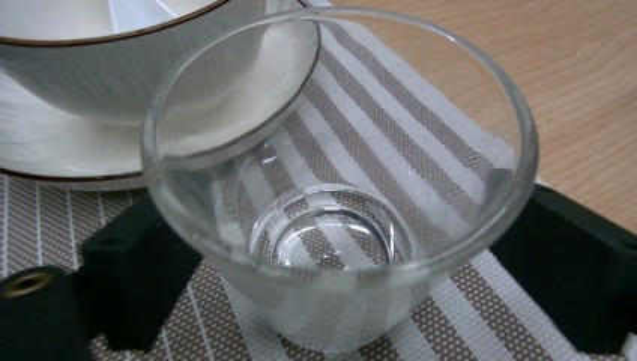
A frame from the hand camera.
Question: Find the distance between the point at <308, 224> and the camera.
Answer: 12.8 centimeters

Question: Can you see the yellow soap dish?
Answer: no

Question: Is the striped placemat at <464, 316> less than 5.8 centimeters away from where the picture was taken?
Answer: no

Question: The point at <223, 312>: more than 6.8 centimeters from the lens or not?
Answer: yes

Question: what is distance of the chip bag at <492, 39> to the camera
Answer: This photo doesn't show any chip bag.

